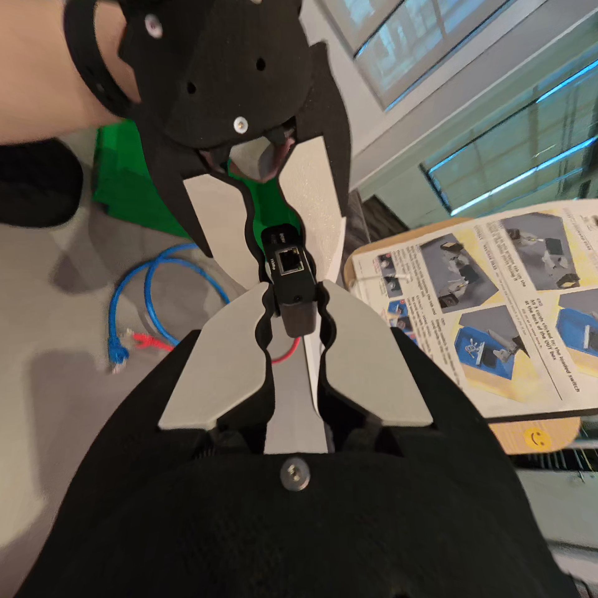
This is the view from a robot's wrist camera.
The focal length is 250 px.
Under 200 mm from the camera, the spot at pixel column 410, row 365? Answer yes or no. yes
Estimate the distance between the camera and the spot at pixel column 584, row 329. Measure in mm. 322
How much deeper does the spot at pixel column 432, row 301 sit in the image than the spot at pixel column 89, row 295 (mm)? 116
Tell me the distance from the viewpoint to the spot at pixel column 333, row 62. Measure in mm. 2388
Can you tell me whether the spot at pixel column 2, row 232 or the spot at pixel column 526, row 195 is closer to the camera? spot at pixel column 2, row 232
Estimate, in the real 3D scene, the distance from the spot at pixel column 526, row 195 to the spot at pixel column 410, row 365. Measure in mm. 6736
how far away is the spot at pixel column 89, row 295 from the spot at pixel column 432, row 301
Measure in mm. 455
